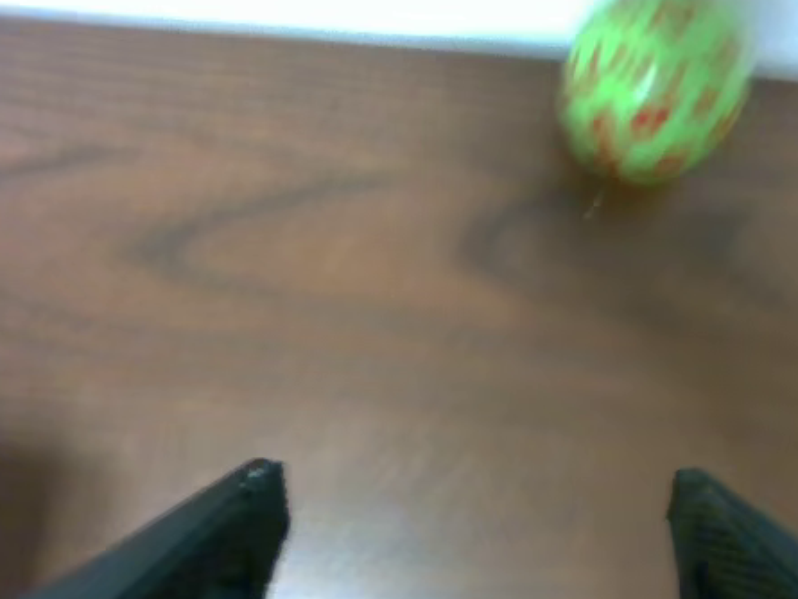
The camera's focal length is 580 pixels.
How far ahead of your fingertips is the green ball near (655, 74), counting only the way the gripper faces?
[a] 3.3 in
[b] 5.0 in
[b]
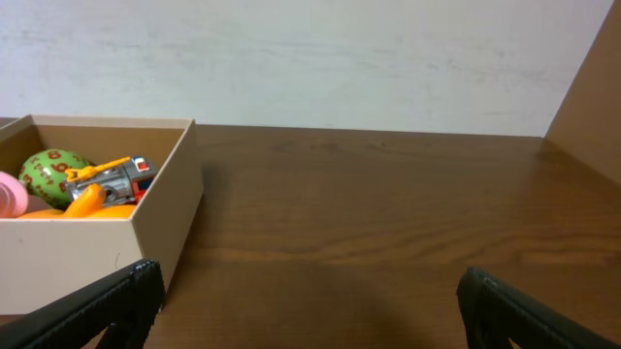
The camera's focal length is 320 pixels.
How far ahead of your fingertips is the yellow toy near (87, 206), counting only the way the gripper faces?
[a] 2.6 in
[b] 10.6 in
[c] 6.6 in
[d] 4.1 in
[c]
